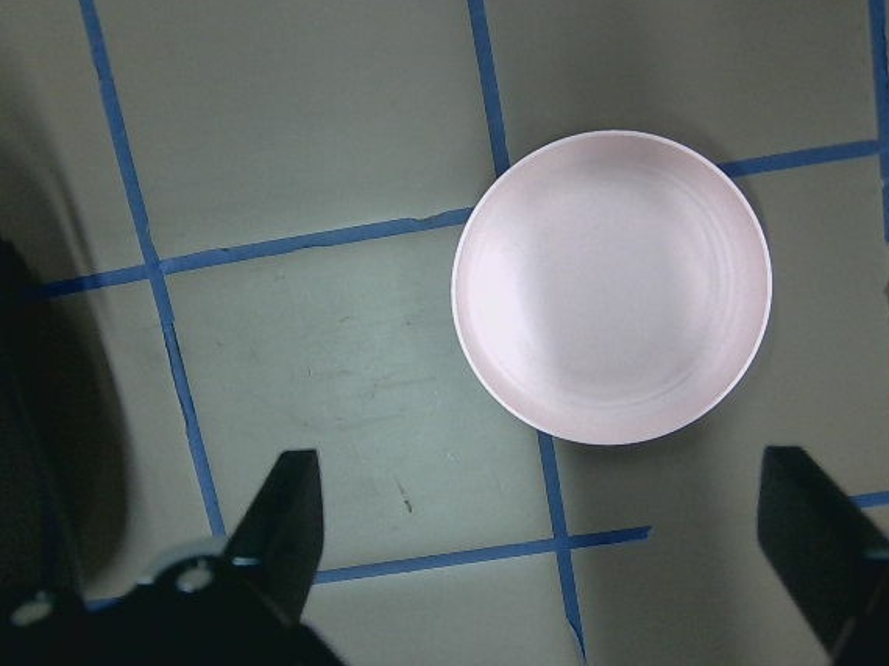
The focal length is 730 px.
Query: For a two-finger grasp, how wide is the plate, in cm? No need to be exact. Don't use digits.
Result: twenty centimetres
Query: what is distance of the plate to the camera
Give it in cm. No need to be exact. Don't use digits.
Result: forty-seven centimetres
